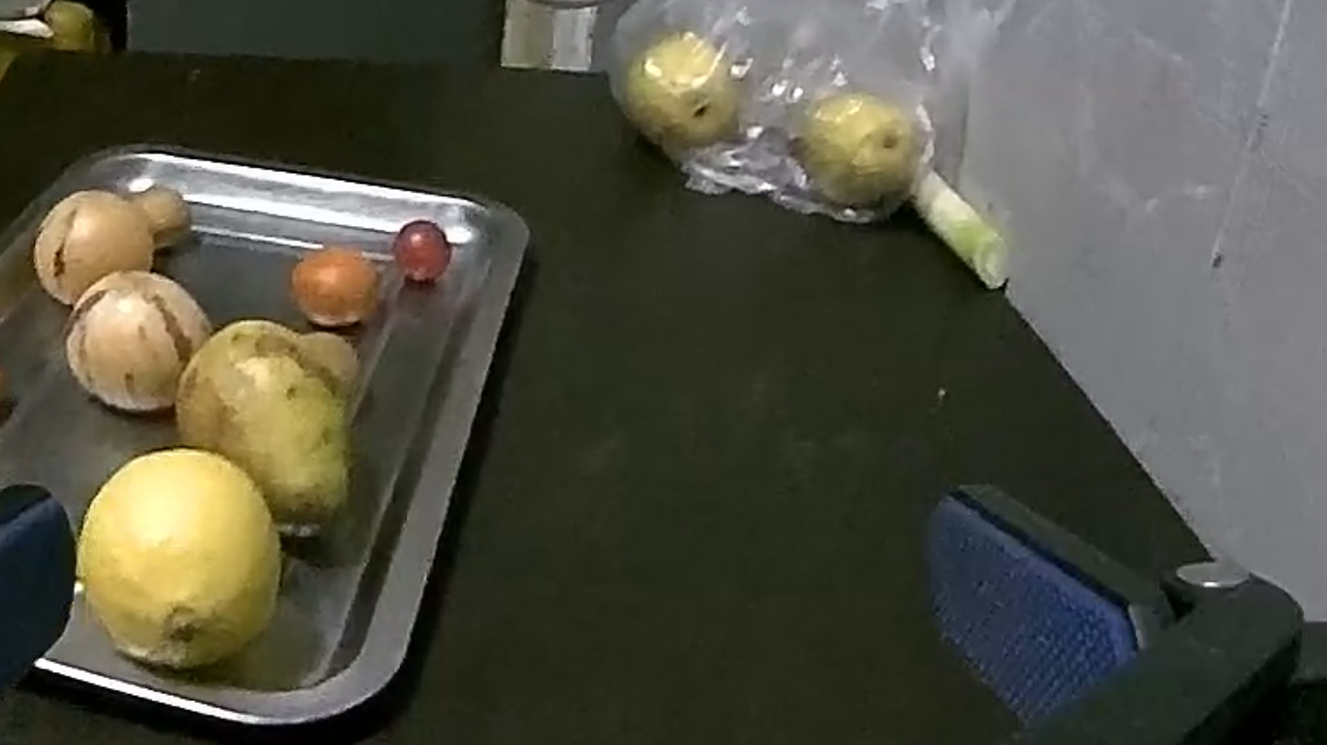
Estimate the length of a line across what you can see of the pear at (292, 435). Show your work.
Physical span ~ 6.1 cm
Edges: (200, 351), (349, 486)
Span in the image = sqrt((349 - 200)**2 + (486 - 351)**2) = 201 px
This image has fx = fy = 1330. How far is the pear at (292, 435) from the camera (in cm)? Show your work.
Depth = focal length * physical span / span in the image = 1330 * 6.1 / 201 = 40.4 cm
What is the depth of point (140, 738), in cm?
31.5
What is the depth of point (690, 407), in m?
0.481
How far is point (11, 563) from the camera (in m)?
0.118
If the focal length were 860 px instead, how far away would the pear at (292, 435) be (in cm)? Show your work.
Depth = focal length * physical span / span in the image = 860 * 6.1 / 201 = 26.1 cm
